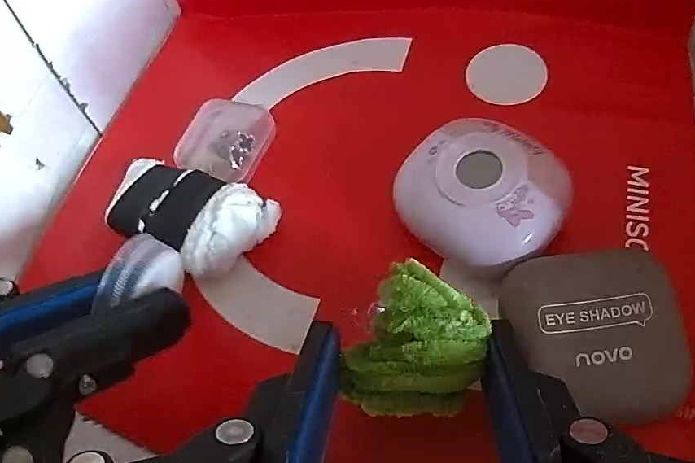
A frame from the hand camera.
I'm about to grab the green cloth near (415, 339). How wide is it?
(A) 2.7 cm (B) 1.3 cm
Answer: A
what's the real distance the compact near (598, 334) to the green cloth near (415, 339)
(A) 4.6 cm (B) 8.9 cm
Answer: A
